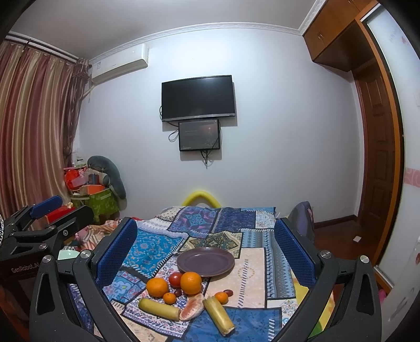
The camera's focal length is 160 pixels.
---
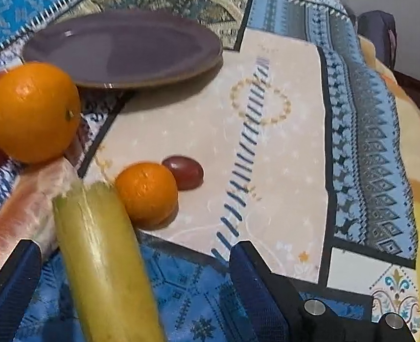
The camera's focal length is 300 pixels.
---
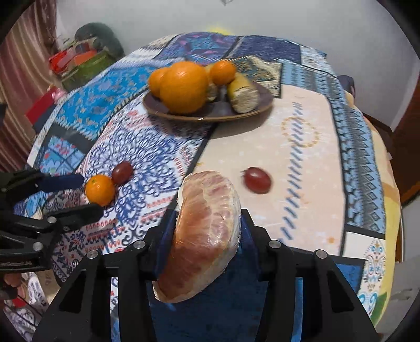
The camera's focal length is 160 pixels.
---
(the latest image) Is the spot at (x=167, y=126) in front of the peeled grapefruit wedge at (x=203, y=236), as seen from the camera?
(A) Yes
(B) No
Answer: B
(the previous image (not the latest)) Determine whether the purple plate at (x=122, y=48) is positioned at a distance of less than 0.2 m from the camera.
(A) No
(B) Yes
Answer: A
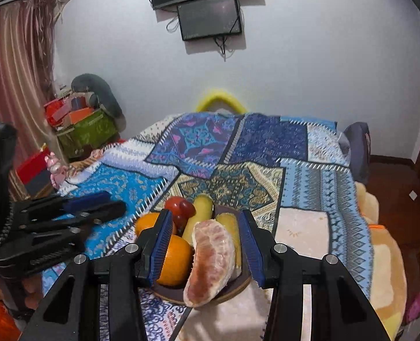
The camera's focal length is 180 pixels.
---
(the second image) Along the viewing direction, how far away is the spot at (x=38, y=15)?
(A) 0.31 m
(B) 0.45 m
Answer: A
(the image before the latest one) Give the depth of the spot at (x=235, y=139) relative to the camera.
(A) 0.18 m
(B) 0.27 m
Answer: A
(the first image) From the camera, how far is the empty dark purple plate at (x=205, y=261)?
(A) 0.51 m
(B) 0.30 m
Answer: A
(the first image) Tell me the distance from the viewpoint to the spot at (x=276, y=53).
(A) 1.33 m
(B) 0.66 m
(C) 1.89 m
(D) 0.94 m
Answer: A
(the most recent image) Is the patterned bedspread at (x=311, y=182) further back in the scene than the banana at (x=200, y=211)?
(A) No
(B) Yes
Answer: B
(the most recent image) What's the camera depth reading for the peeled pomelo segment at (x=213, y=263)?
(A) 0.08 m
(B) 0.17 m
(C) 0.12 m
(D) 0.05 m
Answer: B
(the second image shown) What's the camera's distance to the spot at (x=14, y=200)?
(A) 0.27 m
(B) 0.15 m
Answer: B
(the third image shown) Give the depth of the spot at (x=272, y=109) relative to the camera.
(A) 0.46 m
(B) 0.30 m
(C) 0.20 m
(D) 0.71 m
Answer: C
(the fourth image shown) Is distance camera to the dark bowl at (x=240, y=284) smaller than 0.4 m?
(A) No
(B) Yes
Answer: B
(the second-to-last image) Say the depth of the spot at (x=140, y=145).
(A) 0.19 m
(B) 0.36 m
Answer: A
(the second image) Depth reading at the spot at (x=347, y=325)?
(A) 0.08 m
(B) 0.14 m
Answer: A
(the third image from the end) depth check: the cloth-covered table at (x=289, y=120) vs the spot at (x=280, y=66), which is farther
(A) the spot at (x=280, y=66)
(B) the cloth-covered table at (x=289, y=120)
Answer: A
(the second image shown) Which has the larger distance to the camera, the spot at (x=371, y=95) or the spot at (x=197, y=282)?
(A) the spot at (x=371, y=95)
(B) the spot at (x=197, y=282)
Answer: A
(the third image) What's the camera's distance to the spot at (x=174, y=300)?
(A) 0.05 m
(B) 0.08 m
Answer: B
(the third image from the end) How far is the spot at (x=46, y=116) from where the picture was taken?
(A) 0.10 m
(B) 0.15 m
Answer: B
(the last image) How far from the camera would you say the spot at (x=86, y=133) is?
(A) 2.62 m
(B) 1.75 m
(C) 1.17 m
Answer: C
